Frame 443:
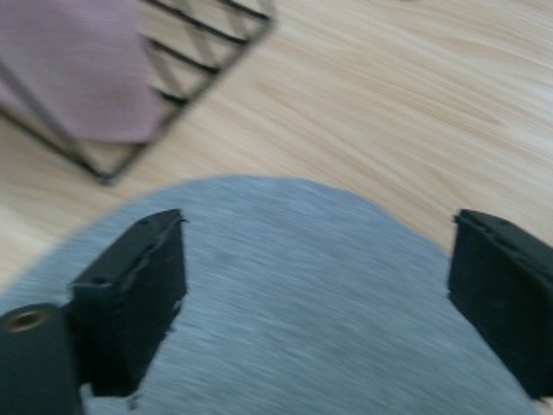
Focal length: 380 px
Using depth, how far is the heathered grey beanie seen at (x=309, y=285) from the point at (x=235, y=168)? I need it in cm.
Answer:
approximately 7.6 centimeters
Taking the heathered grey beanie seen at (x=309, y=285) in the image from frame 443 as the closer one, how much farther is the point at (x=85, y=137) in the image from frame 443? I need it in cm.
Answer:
approximately 3.1 centimeters
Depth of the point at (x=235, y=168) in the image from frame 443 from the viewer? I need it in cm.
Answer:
approximately 20.6 centimeters
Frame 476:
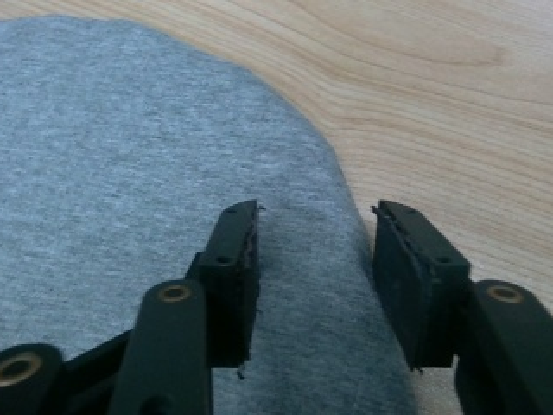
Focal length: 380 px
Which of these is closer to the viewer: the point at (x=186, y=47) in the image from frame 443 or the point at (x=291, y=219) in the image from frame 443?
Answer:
the point at (x=291, y=219) in the image from frame 443
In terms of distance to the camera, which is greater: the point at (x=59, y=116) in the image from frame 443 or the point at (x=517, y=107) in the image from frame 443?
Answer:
the point at (x=517, y=107) in the image from frame 443
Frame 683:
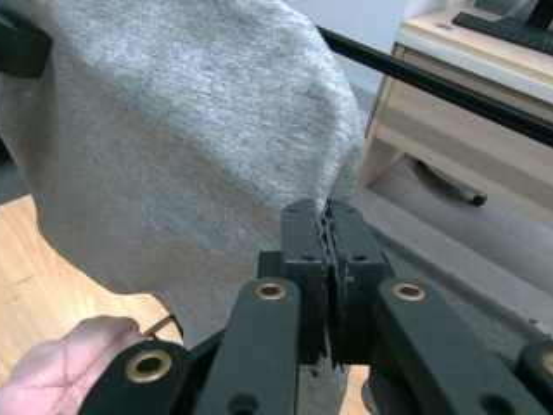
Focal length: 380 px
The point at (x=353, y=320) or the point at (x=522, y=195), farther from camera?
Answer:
the point at (x=522, y=195)
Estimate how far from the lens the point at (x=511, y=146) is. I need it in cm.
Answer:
approximately 114.3 centimeters
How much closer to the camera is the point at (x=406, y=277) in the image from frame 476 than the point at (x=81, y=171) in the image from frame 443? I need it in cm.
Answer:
12.6 centimeters
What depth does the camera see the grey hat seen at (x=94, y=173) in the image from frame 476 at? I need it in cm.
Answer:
approximately 11.8 centimeters
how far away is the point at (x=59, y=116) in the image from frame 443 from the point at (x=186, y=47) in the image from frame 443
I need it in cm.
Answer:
approximately 9.7 centimeters
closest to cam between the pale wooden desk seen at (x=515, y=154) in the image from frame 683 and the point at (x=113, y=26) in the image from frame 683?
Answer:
the point at (x=113, y=26) in the image from frame 683
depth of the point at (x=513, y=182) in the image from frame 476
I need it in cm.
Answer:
approximately 11.9 centimeters
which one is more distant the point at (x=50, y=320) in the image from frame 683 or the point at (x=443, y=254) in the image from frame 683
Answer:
the point at (x=443, y=254) in the image from frame 683
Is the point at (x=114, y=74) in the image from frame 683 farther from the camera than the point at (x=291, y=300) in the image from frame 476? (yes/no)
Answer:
yes
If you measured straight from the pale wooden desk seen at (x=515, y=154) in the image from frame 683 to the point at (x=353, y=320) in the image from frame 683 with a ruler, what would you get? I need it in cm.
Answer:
approximately 130.9 centimeters
